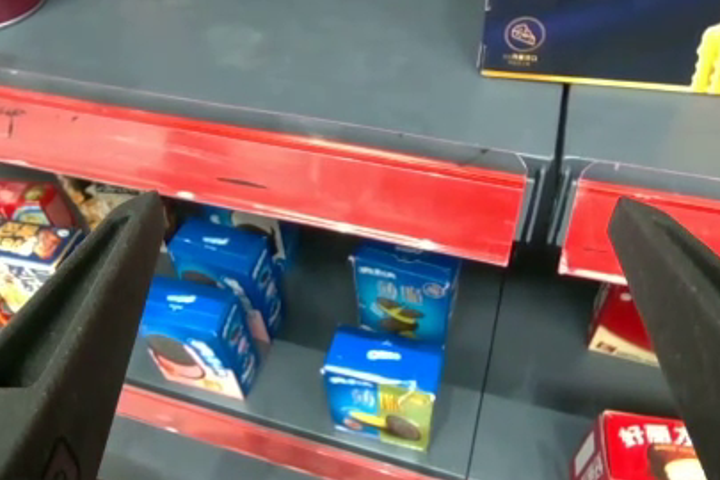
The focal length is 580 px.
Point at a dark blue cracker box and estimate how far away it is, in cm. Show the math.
Pixel: (381, 372)
Endpoints: (323, 375), (434, 399)
Apparent span = √((434 − 323)² + (399 − 375)²) = 114 px
Real span ≈ 9.4 cm
Distance = focal length × real span ÷ apparent span = 580 × 9.4 ÷ 114 = 47.8 cm
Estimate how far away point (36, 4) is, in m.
0.344
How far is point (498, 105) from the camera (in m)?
0.252
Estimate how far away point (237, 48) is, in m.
0.301
